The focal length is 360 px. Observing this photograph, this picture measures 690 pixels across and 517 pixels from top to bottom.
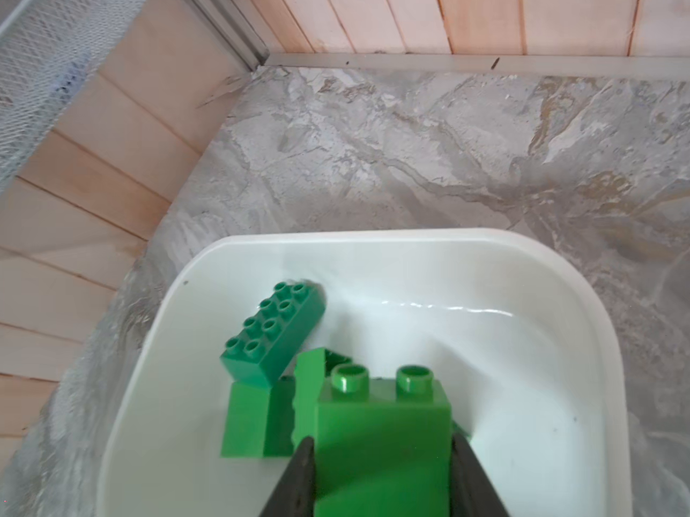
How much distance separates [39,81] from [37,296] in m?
0.24

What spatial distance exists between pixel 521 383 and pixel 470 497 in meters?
0.12

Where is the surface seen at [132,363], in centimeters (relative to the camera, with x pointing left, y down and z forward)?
(19.1, 8.9, 34.6)

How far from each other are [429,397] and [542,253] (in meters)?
0.08

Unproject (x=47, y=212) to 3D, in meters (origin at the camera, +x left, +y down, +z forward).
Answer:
(0.311, -0.047, 0.406)

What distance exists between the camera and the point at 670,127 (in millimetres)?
180

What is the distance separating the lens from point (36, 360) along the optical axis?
0.45m

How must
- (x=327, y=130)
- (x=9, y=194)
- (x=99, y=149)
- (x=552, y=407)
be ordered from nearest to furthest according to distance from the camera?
(x=552, y=407) → (x=327, y=130) → (x=9, y=194) → (x=99, y=149)

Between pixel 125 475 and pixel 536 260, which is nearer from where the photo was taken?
pixel 536 260

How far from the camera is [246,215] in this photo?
0.34 m

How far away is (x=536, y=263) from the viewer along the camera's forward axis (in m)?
0.13

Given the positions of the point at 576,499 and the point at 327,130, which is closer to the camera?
the point at 576,499

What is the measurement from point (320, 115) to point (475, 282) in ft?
0.77

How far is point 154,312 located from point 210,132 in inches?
9.57

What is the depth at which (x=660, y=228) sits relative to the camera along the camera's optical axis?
16.7 centimetres

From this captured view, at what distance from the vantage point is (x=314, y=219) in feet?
0.96

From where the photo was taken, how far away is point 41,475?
35.2 centimetres

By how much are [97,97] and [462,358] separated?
0.44 metres

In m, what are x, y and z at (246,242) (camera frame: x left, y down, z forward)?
(0.058, -0.009, 0.223)

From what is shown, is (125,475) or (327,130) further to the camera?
(327,130)

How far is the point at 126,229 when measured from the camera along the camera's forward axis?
46.4cm

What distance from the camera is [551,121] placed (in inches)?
8.58

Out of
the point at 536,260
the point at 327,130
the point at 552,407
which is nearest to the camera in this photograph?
the point at 536,260
